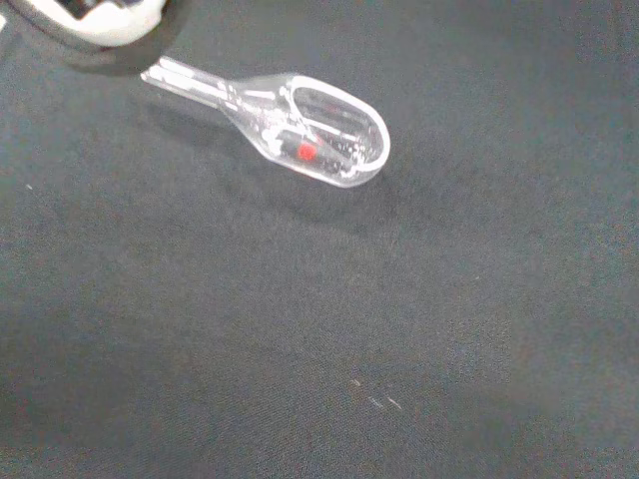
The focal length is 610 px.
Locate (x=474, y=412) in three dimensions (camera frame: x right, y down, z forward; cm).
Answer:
(5.5, 6.2, 22.0)

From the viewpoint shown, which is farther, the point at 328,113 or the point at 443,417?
the point at 328,113

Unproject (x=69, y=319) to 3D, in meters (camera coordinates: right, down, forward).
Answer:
(-0.087, 0.027, 0.212)

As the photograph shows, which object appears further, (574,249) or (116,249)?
(574,249)

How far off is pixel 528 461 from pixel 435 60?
0.190 metres

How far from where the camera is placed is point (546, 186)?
10.85 inches

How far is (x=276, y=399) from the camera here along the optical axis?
0.210 metres

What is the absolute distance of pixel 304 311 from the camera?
0.227 m

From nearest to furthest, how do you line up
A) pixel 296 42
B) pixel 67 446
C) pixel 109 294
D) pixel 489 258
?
pixel 67 446, pixel 109 294, pixel 489 258, pixel 296 42

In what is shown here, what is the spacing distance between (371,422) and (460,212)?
0.326 feet

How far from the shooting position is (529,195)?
27.2cm

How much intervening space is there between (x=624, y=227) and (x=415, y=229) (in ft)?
0.315

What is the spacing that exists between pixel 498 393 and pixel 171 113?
0.174 metres

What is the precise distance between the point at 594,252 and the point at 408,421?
0.114 metres

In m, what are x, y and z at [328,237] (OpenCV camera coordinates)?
(0.003, -0.001, 0.245)

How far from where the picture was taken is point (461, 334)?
9.20 inches

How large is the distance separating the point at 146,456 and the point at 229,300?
59 millimetres

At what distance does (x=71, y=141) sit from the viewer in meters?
0.247

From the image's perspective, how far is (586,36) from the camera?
33.2cm

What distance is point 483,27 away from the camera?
0.322 meters

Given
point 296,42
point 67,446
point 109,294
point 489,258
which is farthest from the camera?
point 296,42

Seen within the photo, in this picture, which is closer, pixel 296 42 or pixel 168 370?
pixel 168 370

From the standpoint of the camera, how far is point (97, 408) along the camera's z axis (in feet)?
0.656
